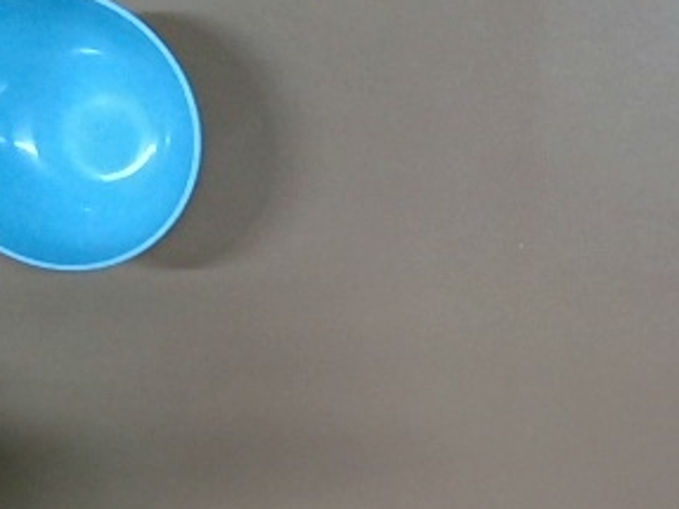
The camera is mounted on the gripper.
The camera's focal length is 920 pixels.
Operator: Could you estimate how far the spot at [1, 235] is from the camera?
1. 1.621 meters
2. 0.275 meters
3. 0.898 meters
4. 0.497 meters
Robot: 4
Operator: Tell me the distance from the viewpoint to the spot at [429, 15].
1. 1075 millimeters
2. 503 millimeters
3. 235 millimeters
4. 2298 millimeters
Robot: 2
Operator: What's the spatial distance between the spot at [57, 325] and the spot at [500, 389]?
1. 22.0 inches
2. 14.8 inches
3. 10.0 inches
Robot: 3
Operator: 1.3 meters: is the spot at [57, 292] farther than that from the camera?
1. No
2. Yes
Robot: 1
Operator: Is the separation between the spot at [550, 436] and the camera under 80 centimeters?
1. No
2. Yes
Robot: 2
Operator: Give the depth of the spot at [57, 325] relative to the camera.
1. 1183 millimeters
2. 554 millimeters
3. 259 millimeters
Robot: 2
